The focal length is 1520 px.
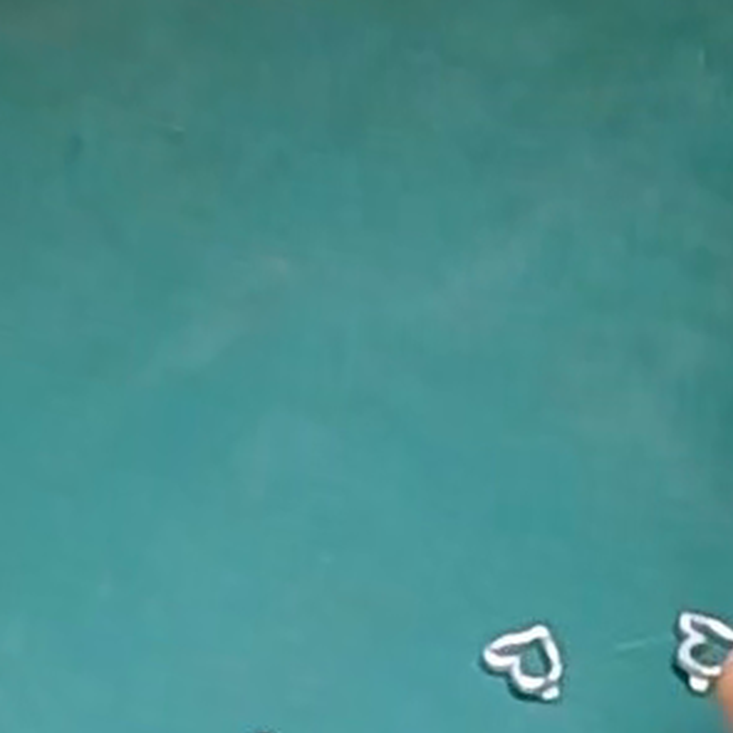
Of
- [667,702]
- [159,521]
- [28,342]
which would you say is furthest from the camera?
[28,342]

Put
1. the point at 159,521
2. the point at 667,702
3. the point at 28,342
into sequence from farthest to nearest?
the point at 28,342
the point at 159,521
the point at 667,702

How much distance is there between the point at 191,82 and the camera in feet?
1.488

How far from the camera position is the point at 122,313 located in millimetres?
383

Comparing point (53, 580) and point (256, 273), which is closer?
point (53, 580)

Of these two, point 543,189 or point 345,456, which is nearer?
point 345,456

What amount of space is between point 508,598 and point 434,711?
32 millimetres

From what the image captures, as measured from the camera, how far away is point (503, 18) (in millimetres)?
475

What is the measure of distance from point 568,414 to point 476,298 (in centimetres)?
4.3

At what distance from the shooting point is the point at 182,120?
1.448 ft

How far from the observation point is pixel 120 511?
0.339 meters

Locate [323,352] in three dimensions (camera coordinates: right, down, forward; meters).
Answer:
(-0.011, -0.003, 0.368)

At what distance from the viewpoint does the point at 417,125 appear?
0.432 m

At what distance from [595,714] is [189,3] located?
28.1cm

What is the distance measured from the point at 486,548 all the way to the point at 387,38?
0.195m

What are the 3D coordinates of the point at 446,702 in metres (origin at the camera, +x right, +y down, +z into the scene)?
(0.016, 0.065, 0.298)

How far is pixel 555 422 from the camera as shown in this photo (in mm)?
353

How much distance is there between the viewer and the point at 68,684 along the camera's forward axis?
30.7 centimetres

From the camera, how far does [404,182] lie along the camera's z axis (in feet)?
1.362

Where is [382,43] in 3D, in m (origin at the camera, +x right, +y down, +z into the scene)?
(0.005, -0.099, 0.460)

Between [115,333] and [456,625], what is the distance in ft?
0.398

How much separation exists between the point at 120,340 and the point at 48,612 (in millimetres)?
81
